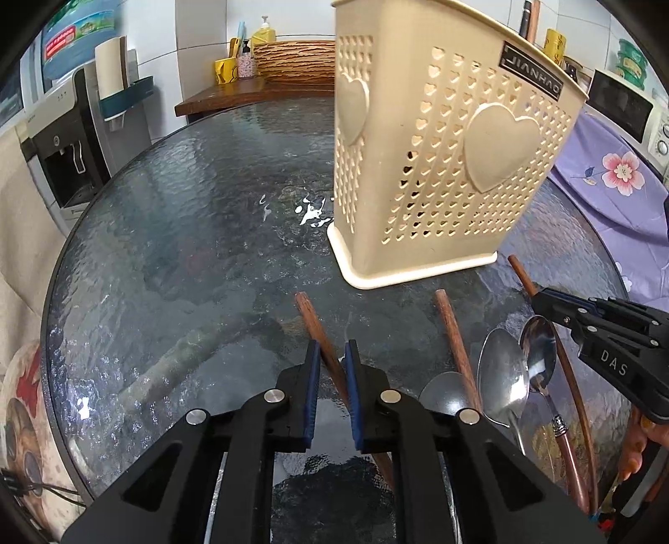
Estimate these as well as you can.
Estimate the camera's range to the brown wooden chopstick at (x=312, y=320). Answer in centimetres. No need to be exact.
14 cm
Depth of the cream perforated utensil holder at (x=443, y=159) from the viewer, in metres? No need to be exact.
0.09 m
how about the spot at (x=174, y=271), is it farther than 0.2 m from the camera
no
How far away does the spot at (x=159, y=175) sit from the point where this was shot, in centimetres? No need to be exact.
24 cm
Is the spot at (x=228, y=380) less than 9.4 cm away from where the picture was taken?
no
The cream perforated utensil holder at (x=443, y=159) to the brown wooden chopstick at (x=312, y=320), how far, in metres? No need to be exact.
0.11 m
